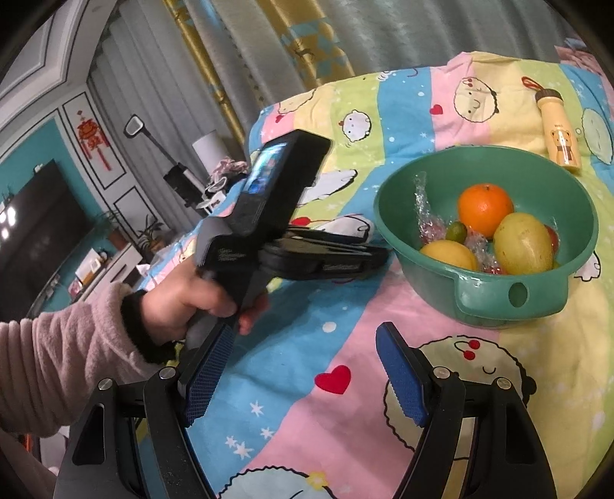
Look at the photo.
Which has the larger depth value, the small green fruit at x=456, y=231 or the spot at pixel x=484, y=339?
The small green fruit at x=456, y=231.
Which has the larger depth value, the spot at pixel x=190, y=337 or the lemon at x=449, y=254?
The spot at pixel x=190, y=337.
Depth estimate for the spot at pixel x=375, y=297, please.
About 21.3 centimetres.
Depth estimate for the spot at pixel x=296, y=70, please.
About 80.8 centimetres.
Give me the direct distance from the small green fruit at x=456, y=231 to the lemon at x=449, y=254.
About 3.5 centimetres.
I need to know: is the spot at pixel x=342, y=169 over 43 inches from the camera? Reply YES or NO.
NO.
